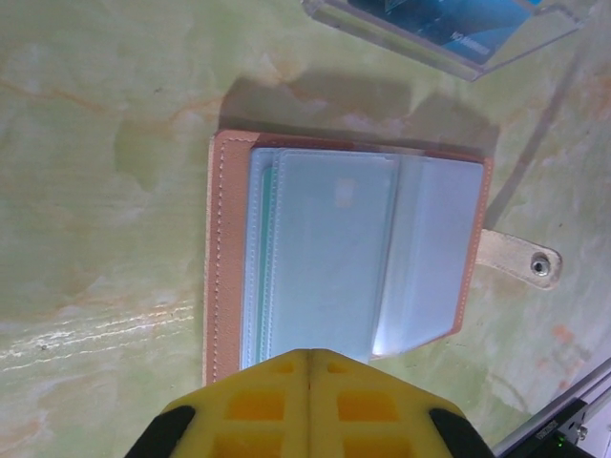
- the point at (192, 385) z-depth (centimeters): 13.7
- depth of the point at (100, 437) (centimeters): 12.2
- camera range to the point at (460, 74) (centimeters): 18.0
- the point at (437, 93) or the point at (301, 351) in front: point at (301, 351)
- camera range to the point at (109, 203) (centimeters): 10.7
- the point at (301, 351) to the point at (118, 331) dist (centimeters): 6.5
